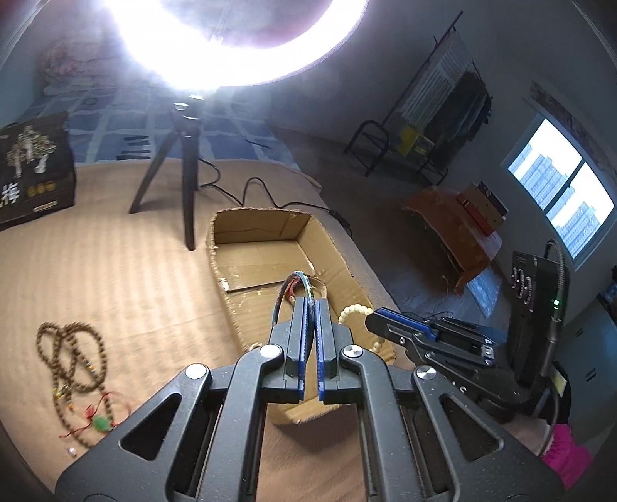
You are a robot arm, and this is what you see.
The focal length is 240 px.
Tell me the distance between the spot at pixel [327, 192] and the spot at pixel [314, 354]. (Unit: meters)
1.121 meters

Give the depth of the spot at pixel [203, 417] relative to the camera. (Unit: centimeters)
5.2 centimeters

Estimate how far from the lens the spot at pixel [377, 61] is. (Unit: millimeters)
1424 millimeters

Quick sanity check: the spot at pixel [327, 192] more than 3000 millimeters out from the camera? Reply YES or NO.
NO

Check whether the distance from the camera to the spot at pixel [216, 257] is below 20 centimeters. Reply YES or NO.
NO

